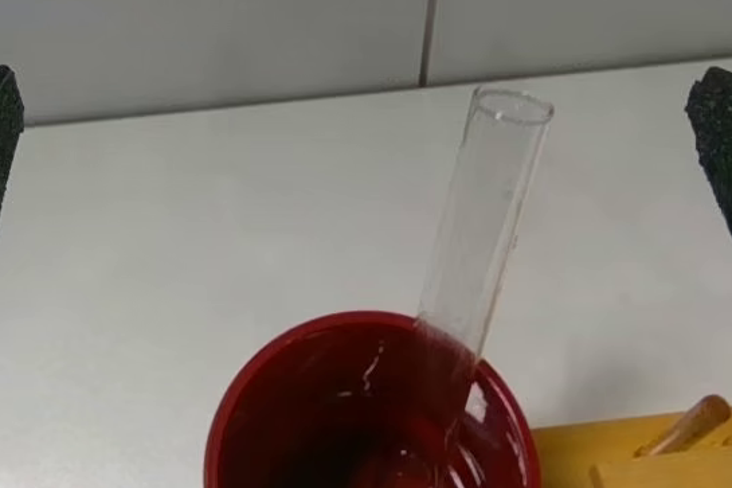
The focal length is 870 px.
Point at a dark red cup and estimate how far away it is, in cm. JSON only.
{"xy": [343, 479], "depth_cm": 29.3}
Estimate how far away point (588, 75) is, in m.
0.396
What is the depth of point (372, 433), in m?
0.294
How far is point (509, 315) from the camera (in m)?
0.331
